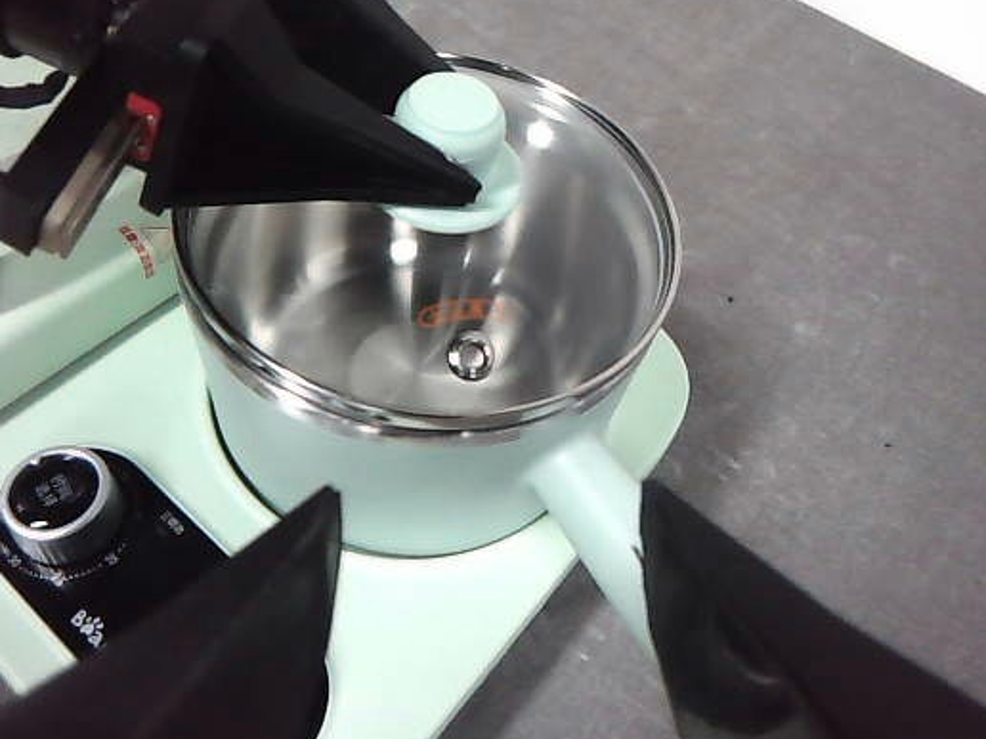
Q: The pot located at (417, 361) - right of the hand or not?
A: no
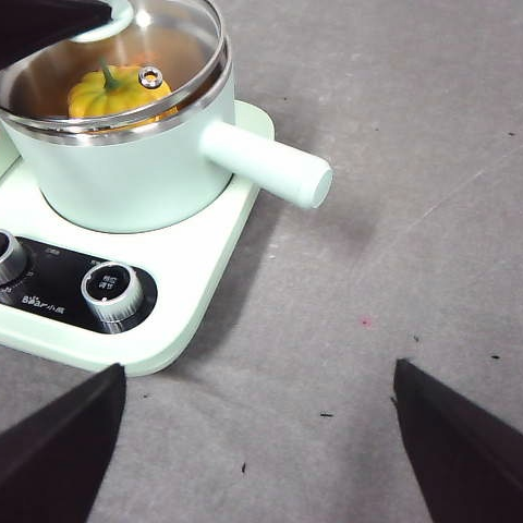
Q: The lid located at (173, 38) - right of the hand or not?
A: no
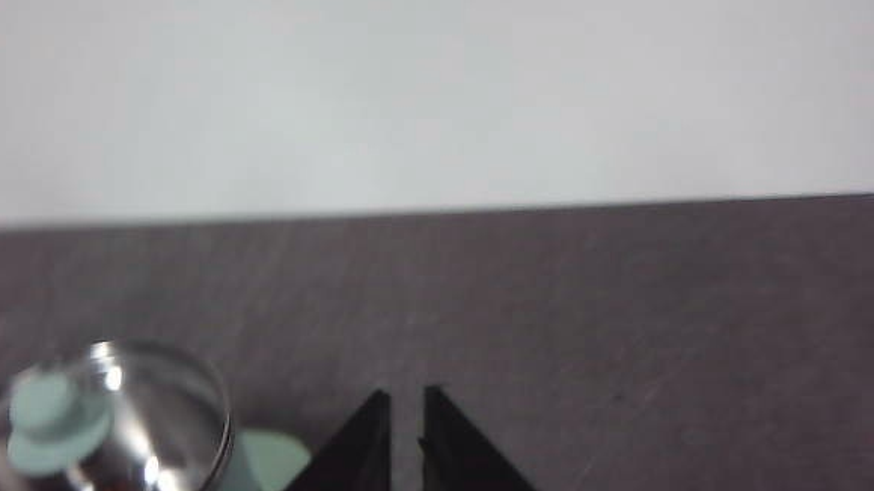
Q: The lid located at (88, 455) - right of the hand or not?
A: no
